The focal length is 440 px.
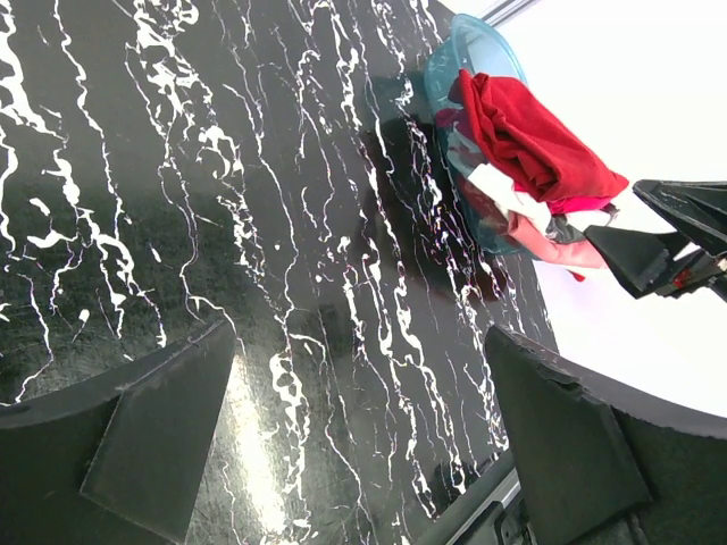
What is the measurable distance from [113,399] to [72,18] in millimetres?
327

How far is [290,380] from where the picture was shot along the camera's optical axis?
350 mm

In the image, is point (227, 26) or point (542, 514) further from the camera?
point (227, 26)

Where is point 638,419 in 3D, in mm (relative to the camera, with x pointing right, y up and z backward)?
(44, -23, -70)

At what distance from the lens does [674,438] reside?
6.0cm

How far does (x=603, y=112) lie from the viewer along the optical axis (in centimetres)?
73.6

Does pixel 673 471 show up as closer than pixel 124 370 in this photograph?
Yes

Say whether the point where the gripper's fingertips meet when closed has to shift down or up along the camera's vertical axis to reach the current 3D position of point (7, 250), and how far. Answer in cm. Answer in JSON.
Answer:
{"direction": "up", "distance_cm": 3.4}

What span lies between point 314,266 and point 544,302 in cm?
52.2

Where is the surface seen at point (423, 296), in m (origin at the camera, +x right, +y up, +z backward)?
(0.066, -0.023, -0.508)

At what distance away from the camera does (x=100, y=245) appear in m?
0.272

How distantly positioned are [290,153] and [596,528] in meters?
0.384

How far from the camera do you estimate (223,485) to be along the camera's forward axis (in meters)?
0.291

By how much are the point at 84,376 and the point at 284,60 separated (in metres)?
0.339

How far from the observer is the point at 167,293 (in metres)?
0.295

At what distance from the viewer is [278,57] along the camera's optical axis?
0.432 meters

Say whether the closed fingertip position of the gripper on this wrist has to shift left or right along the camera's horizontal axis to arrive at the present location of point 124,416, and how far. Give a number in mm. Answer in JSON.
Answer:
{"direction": "left", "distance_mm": 43}

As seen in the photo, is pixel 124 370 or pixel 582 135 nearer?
pixel 124 370

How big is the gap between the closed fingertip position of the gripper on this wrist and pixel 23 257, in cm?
21.0

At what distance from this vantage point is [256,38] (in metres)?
0.415

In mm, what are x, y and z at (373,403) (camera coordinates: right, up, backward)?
(7, -117, -409)

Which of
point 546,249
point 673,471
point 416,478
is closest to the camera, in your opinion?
point 673,471

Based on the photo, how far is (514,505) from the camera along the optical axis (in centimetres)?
52.9

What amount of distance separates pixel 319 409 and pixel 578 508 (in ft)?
0.969

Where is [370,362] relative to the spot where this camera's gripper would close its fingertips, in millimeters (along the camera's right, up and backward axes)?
(7, -62, -271)

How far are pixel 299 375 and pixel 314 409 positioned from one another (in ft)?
0.101

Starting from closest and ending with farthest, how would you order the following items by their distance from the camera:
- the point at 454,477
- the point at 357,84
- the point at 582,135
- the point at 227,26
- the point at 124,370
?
the point at 124,370 → the point at 227,26 → the point at 454,477 → the point at 357,84 → the point at 582,135
